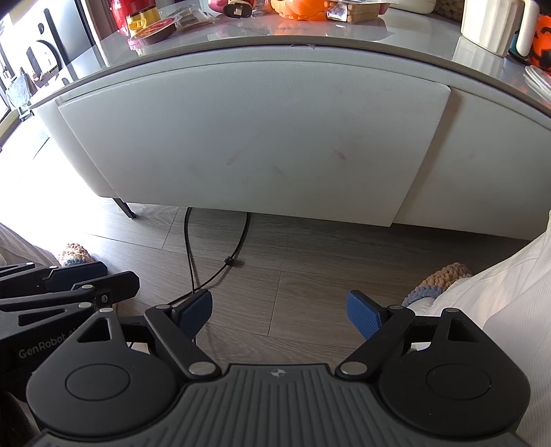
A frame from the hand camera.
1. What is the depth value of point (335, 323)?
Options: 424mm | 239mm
424mm
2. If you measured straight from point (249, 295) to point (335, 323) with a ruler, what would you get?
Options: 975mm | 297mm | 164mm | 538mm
164mm
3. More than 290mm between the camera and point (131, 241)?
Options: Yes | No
Yes
